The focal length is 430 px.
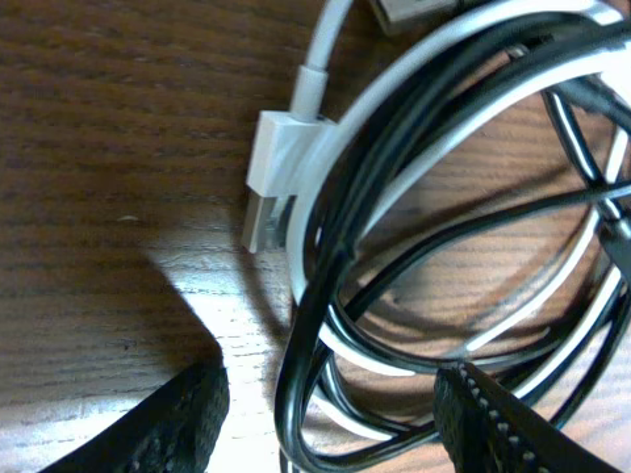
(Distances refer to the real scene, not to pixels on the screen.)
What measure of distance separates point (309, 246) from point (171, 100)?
0.04 meters

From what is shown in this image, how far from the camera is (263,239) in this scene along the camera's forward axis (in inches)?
3.38

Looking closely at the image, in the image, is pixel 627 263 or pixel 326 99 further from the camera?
pixel 627 263

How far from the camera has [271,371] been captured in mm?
104

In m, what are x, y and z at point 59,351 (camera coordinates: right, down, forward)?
(-0.049, 0.022, 0.083)

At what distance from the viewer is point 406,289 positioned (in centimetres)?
10.9

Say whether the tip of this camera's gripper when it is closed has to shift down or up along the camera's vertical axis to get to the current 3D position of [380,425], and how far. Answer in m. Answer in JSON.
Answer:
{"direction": "down", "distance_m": 0.020}

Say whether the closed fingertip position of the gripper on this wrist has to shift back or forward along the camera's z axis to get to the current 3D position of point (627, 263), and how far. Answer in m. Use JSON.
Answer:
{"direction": "forward", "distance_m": 0.024}

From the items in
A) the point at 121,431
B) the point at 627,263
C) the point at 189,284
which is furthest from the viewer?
the point at 627,263

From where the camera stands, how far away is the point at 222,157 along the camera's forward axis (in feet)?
0.26

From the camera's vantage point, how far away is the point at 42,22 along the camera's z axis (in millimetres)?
62

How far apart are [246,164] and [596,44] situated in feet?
0.21

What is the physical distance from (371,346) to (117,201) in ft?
0.21

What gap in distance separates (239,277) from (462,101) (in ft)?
0.18

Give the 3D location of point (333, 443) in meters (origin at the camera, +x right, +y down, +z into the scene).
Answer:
(0.005, 0.060, 0.124)

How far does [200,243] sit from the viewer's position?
84 mm

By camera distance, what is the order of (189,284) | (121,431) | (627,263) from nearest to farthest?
(121,431) < (189,284) < (627,263)

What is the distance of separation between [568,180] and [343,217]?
0.08 meters

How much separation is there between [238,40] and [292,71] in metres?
0.01

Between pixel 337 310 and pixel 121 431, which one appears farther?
pixel 337 310

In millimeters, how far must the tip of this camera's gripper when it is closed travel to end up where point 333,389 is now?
14

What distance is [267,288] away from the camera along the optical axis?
9.4cm

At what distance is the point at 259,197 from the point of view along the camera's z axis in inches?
3.18

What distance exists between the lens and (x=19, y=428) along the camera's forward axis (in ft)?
0.28

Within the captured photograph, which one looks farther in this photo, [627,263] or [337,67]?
[627,263]

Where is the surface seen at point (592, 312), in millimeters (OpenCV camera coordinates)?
(93, 25, 140)

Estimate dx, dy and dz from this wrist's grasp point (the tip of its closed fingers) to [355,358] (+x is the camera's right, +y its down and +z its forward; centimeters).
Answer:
(0.7, -0.5, 0.6)
